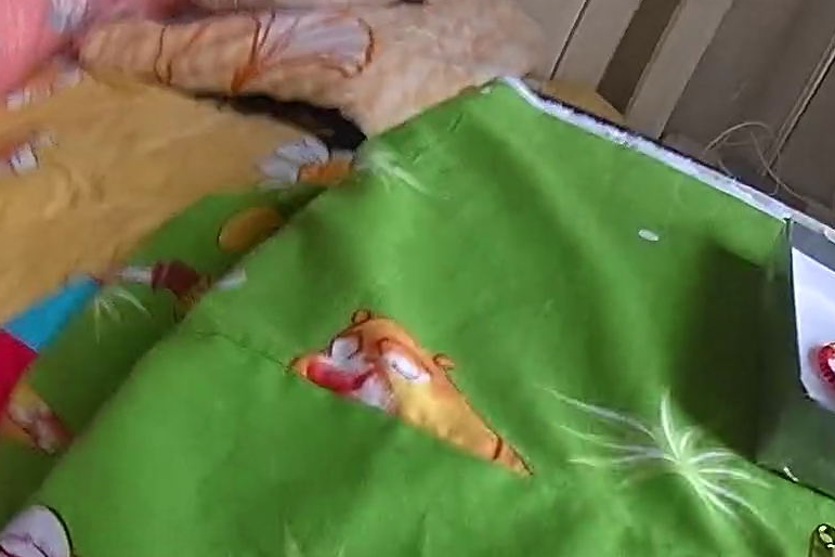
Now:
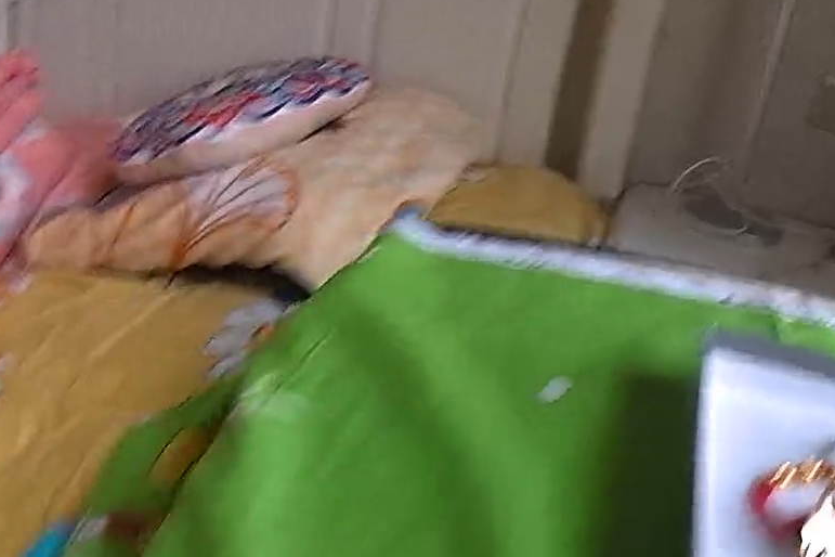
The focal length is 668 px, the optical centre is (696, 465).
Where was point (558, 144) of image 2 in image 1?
[613, 77]
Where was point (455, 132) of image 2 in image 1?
[525, 39]
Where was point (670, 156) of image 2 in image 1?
[717, 113]
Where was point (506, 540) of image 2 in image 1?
[614, 322]
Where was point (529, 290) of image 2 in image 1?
[621, 161]
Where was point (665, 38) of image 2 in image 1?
[741, 3]
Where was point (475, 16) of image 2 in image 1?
out of view
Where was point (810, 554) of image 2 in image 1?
out of view
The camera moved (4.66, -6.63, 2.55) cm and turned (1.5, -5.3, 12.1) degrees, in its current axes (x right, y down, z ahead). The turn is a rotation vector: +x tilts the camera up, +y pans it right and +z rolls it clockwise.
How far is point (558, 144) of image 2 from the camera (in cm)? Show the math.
In image 1: (613, 77)
Lens distortion: too large to triangulate
Depth by eye ≈ 93.2 cm
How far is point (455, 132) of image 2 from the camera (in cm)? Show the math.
In image 1: (525, 39)
Lens distortion: too large to triangulate
Depth by eye ≈ 82.6 cm
